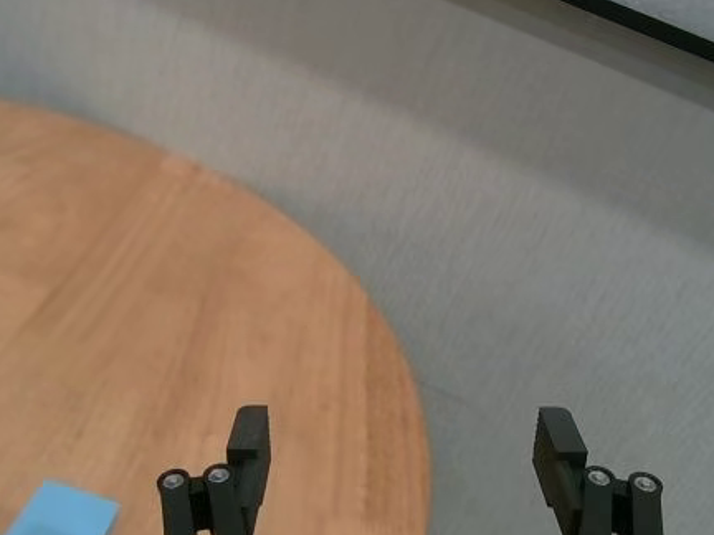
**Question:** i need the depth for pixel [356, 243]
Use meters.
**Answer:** Approx. 0.584 meters

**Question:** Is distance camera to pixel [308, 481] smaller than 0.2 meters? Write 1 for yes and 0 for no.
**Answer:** 0

